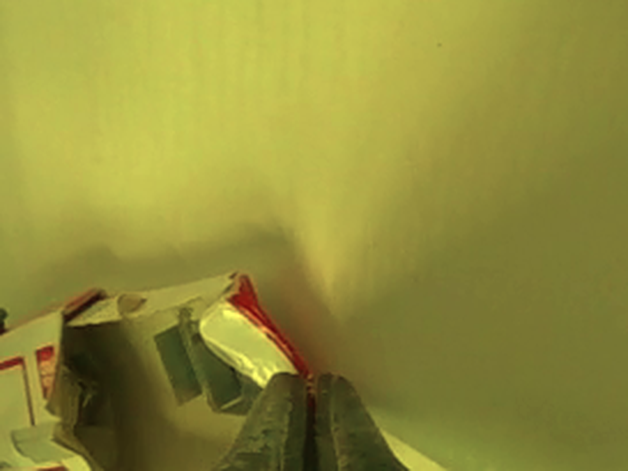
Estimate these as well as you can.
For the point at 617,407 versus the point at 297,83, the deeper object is the point at 297,83.
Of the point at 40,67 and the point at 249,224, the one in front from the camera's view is the point at 249,224.
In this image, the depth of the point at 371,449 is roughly 10.9 cm.
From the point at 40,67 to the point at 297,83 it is 7.2 cm.
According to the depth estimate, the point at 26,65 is 19.2 cm from the camera.
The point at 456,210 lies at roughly 12.3 cm from the camera.
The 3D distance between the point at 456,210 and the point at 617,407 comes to 3.1 cm.
